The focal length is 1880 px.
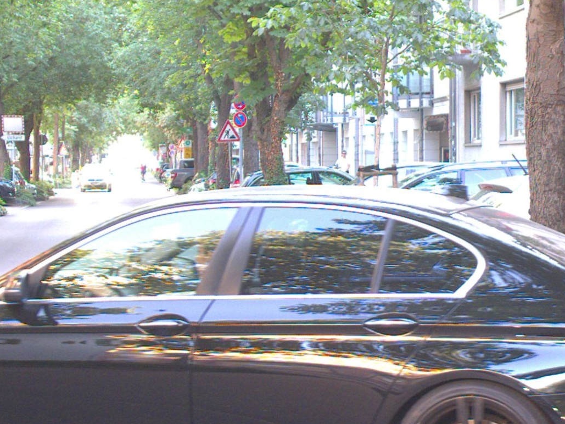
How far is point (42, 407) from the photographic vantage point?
26.4 feet

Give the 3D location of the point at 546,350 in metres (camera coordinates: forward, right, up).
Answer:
(7.47, 1.05, -0.55)

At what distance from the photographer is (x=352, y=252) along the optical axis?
8.86 meters

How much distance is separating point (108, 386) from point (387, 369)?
1.24 m

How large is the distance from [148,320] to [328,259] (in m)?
1.28

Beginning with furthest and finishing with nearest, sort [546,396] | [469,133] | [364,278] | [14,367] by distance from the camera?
[469,133] → [364,278] → [14,367] → [546,396]

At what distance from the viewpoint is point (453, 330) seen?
758 cm

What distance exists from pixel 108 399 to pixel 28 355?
386 mm

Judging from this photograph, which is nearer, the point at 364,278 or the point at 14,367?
the point at 14,367

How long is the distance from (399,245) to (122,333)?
48.5 inches

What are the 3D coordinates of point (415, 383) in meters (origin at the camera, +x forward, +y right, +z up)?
(7.49, 0.53, -0.68)

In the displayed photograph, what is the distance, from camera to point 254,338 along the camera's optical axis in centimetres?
778

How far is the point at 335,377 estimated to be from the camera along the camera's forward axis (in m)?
7.63

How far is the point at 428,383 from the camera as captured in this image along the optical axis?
7.52 meters

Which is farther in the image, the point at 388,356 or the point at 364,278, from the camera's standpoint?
the point at 364,278

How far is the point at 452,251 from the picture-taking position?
772cm

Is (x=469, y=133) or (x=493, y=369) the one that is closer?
(x=493, y=369)

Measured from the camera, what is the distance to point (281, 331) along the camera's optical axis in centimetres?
777

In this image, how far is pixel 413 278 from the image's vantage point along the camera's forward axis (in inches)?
304

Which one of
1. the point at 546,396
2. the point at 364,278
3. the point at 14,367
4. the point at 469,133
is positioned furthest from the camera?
the point at 469,133

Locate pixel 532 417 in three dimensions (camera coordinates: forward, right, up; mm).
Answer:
(7405, 986, -806)

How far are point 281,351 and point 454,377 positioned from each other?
75 cm

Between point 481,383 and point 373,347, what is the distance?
47 cm
